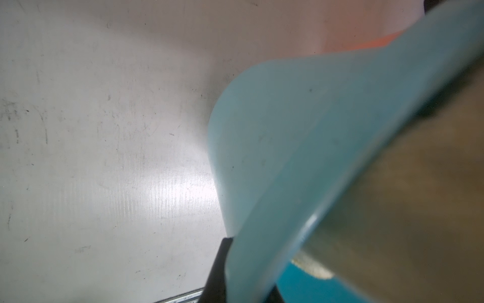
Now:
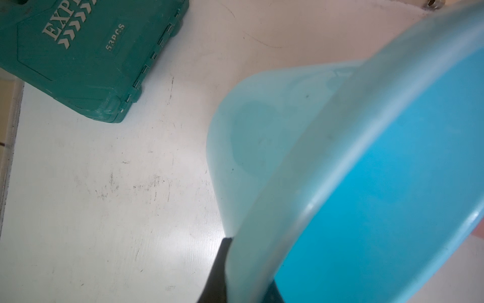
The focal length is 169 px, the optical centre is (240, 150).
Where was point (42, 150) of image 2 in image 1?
out of view
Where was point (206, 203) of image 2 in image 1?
[117, 142]
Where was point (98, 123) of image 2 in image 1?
out of view
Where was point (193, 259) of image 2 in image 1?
[110, 213]
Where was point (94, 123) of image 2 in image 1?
out of view
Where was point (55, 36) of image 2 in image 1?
out of view
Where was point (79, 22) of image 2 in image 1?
out of view
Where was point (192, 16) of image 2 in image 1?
out of view
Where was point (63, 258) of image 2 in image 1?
out of view
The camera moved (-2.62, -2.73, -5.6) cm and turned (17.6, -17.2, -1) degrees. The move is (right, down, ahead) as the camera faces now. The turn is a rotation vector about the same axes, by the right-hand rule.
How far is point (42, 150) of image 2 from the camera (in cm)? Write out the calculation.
In image 1: out of view, so can't triangulate
Depth by eye ≈ 27.0 cm
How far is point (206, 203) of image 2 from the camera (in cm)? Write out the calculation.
In image 1: (117, 142)
Lens distortion: small
Corrected for the turn = (117, 142) rotated by (-17.6, 17.2, 1) degrees = (180, 191)
Parallax in x = 180 − 206 = -26 px
Pixels from centre = 180 − 240 = -60 px
Depth = (focal length × move right − pixels from centre × move ahead) / parallax = (169 × (-2.62) − (-60) × (-5.6)) / (-26) = (-442.78 − 336) / (-26) = -778.78 / (-26) = 30.0 cm
